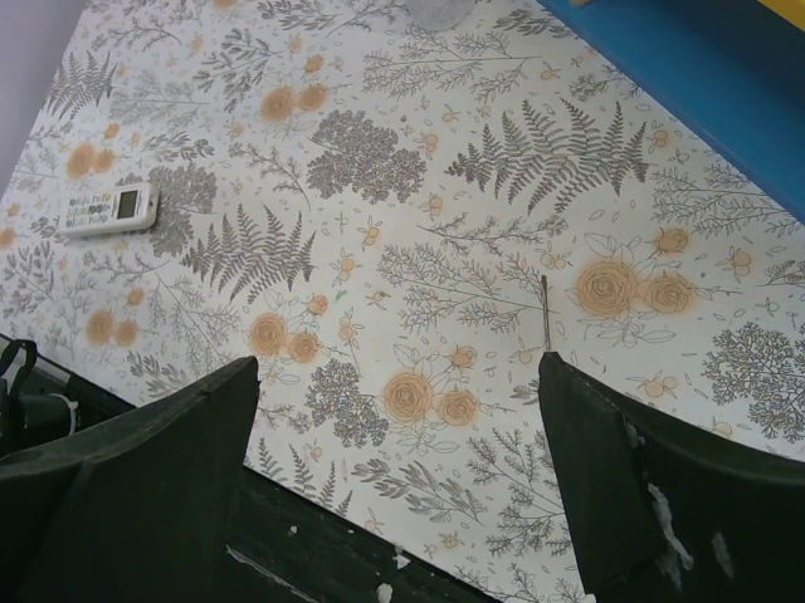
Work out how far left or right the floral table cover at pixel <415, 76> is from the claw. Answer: Right 11 mm
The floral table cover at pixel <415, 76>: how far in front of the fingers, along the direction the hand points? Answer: 371 mm
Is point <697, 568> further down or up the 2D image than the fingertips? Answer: Down
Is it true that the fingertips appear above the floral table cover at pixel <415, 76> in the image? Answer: No
